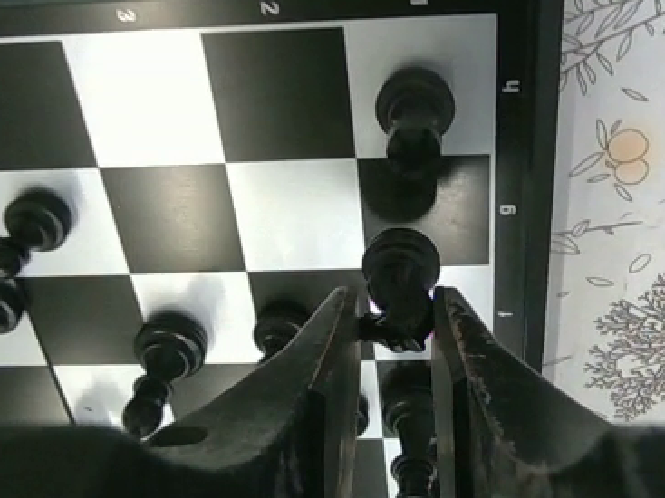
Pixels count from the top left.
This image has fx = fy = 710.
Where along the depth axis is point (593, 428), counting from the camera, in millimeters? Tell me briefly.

Relative to the camera, point (593, 428) sits at a depth of 75 mm.

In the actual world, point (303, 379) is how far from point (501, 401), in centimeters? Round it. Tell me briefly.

As the crow flies, point (303, 379) to point (501, 401) is 3 cm.

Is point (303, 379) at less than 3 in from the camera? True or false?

false

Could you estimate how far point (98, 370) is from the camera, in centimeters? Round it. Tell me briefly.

Along the camera's viewing axis, point (98, 370) is 22 cm out.

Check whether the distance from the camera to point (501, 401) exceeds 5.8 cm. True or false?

true

